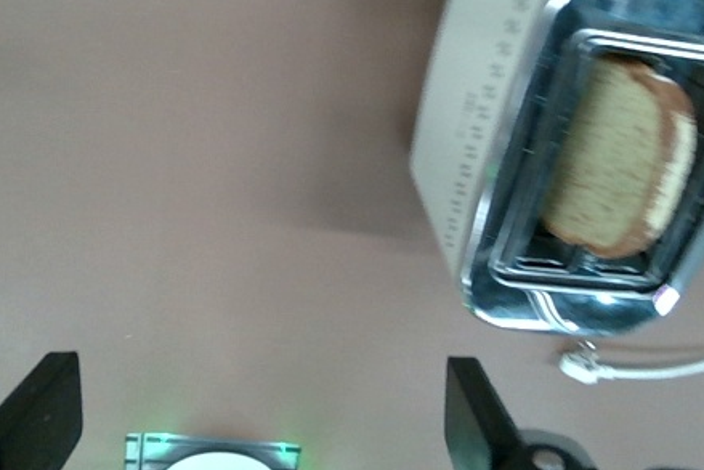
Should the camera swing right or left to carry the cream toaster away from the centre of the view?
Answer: Left
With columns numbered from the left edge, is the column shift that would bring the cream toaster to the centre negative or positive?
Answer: Negative
